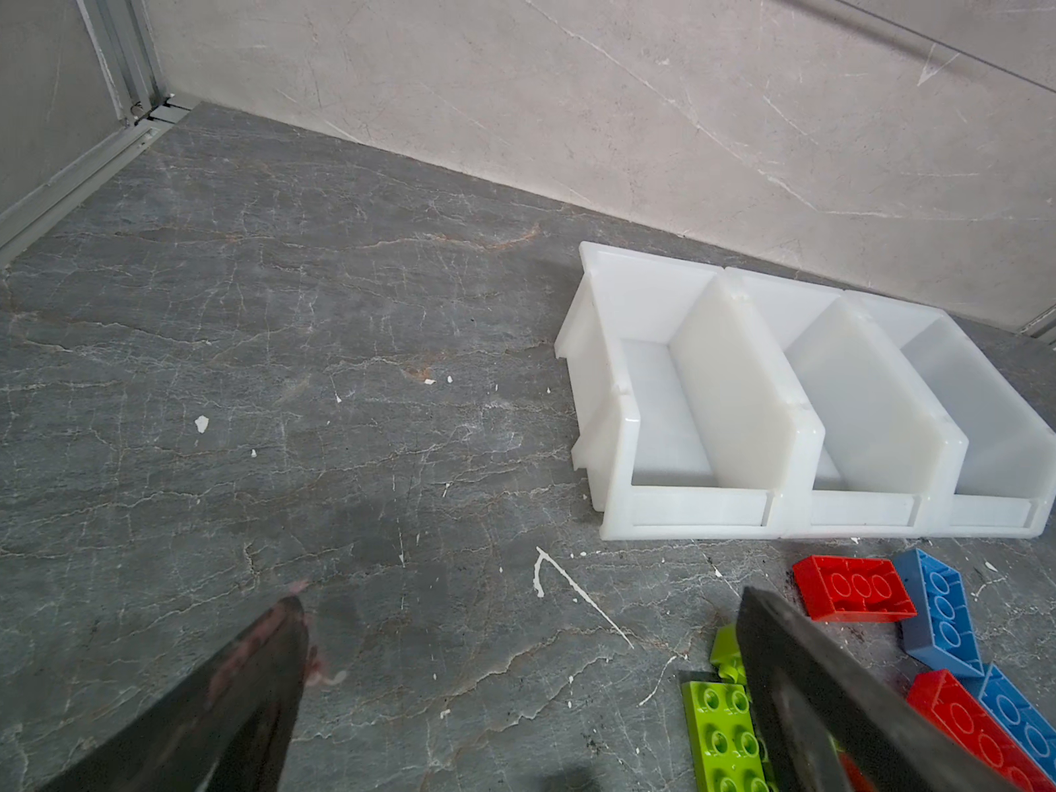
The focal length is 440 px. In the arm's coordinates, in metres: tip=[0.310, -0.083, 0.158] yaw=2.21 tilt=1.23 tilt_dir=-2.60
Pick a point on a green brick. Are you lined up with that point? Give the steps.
Green brick: pixel (717, 702)
Where the gripper would land if lowered vertically: (444, 730)
Offset right in the image ≈ 0.133 m
Offset up in the image ≈ 0.011 m
Image right, in the arm's axes = (cos(yaw), sin(yaw)) = (cos(2.21), sin(2.21)) = (-0.597, 0.803)
Image up, in the arm's axes = (-sin(yaw), cos(yaw)) = (-0.803, -0.597)
Move = offset right * image right + offset up * image up = 0.133 * (-0.597, 0.803) + 0.011 * (-0.803, -0.597) = (-0.088, 0.100) m
Target = tip + move = (0.310, -0.083) + (-0.088, 0.100) = (0.222, 0.017) m
Length of the move = sqrt((-0.088)^2 + 0.100^2) = 0.133 m
Lined up (within 0.02 m)? 0.133 >= 0.02, so no
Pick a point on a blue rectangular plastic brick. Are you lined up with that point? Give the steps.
Blue rectangular plastic brick: pixel (936, 636)
Where the gripper would land if lowered vertically: (444, 730)
Offset right in the image ≈ 0.297 m
Offset up in the image ≈ 0.046 m
Image right, in the arm's axes = (cos(yaw), sin(yaw)) = (cos(2.21), sin(2.21)) = (-0.597, 0.803)
Image up, in the arm's axes = (-sin(yaw), cos(yaw)) = (-0.803, -0.597)
Move = offset right * image right + offset up * image up = 0.297 * (-0.597, 0.803) + 0.046 * (-0.803, -0.597) = (-0.214, 0.211) m
Target = tip + move = (0.310, -0.083) + (-0.214, 0.211) = (0.096, 0.128) m
Length of the move = sqrt((-0.214)^2 + 0.211^2) = 0.301 m
Lined up (within 0.02 m)? 0.301 >= 0.02, so no
